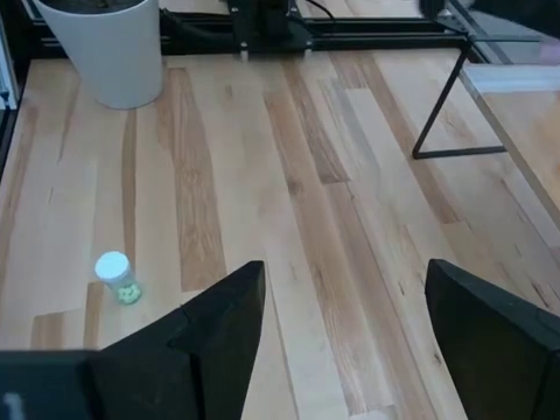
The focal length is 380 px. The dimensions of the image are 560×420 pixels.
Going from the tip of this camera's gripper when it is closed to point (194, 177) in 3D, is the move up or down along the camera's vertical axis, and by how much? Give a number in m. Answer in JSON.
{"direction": "up", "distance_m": 0.058}

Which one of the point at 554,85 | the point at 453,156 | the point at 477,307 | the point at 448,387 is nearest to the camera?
the point at 477,307

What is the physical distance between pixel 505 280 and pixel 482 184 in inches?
5.69

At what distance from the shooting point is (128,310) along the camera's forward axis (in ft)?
1.22

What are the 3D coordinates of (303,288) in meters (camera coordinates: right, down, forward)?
(0.026, 0.082, 0.395)

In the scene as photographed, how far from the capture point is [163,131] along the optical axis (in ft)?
1.69

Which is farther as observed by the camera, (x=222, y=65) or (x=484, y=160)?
(x=222, y=65)

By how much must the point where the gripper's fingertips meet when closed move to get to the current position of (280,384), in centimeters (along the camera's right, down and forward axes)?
(-1.9, 13.8, 23.2)

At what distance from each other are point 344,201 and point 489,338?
39.8 centimetres

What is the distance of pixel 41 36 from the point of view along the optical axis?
0.57 meters

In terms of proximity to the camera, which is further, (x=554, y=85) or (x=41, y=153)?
(x=41, y=153)

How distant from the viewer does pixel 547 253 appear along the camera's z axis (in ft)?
1.44

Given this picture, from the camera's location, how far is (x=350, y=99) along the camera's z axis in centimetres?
58.2

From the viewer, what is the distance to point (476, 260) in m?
0.43

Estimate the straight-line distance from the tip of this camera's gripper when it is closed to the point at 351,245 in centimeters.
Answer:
32.8

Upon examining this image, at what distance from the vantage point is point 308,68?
2.037 ft

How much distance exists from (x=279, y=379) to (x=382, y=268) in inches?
6.36

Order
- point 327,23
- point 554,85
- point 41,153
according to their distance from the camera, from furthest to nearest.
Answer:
point 327,23 → point 41,153 → point 554,85

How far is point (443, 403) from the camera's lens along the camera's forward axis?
13.24 inches

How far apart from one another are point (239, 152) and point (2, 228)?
268 mm

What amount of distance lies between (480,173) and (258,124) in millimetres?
320

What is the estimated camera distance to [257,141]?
1.688ft

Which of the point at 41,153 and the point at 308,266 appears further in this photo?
the point at 41,153

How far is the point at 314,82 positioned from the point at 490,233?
345 mm

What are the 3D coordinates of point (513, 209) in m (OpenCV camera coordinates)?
(0.311, -0.001, 0.478)

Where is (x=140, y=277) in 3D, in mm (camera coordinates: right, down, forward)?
(-139, 68, 392)

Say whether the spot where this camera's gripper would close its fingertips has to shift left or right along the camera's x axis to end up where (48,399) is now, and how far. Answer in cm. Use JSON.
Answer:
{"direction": "left", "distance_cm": 4.2}
